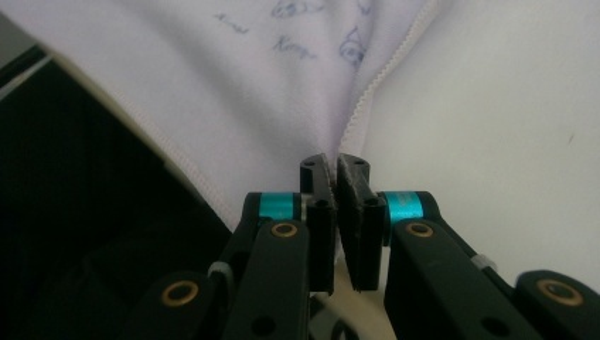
How much more distant than the spot at [304, 163] is the hemmed towel at [269, 106]? Approx. 4.6 cm.
the depth at the spot at [559, 240]? Approx. 11.5 cm.
Depth estimate for the spot at [266, 261], please. Approx. 6.0 cm.
Check which of the spot at [469, 216] and the spot at [222, 38] is farther from the camera. The spot at [222, 38].
In this picture, how far from the camera is the spot at [309, 190]? Approx. 9.9 cm.
From the camera, how far is the spot at [467, 81]? Approx. 14.8 cm.
Estimate, in the real 3D scene, the distance from the spot at [467, 81] to the hemmed towel at [269, 106]. Approx. 9.7 cm.
